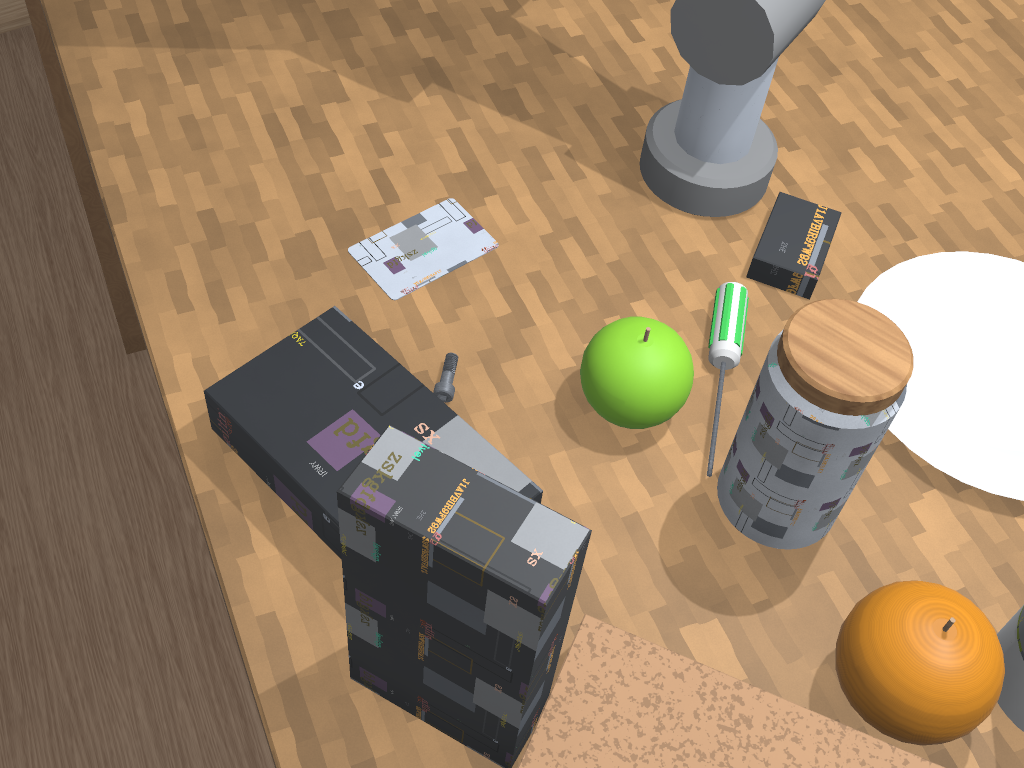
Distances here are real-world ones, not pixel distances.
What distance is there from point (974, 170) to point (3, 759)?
1.075m

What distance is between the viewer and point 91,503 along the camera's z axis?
1.425m

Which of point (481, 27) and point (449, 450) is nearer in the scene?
point (449, 450)

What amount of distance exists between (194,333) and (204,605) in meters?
0.697

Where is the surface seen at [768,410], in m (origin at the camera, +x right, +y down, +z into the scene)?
(0.128, 0.013, 0.603)

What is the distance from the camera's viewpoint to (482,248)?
2.619ft

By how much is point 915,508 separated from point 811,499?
0.353ft

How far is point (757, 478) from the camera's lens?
0.638 metres

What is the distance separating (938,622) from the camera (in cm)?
57.7

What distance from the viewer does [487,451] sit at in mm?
657

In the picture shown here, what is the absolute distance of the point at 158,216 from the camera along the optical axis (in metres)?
0.794

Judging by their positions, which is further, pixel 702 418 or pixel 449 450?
pixel 702 418

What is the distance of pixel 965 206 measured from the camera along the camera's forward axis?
860mm

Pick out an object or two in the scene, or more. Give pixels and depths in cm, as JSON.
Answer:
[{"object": "box", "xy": [794, 245], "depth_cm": 79.4}]

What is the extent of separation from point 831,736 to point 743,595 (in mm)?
99

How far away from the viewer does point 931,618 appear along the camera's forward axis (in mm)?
578

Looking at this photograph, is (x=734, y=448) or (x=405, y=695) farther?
(x=734, y=448)

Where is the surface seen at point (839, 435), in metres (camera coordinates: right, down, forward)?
(0.158, 0.025, 0.583)
